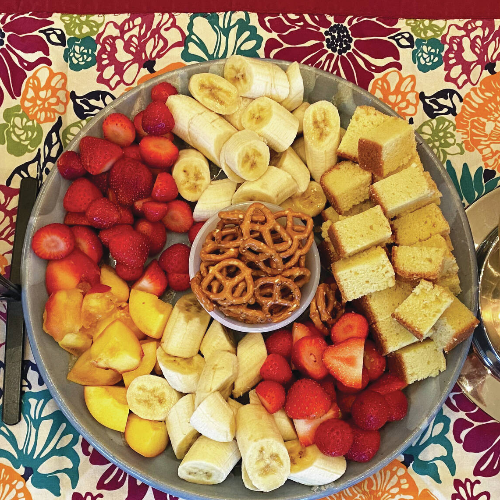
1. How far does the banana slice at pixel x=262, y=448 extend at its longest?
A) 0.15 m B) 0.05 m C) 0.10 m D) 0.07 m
D)
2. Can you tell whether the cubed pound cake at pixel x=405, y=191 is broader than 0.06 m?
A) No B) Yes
A)
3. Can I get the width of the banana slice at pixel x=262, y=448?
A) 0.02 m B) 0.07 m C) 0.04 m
C)
